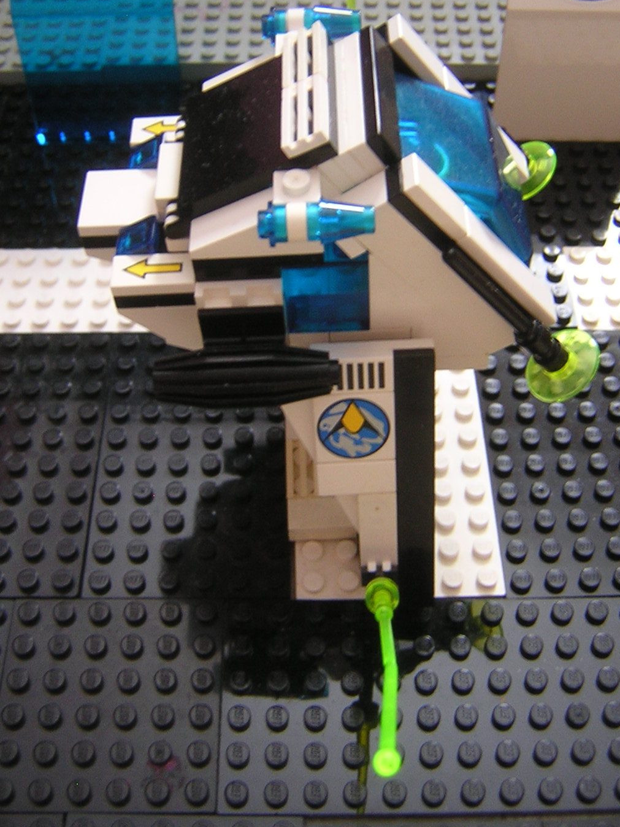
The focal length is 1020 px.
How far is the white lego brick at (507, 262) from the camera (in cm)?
19.9
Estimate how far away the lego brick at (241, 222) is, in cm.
18.1
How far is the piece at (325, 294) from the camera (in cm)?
19.6
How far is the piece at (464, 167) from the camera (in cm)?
20.0
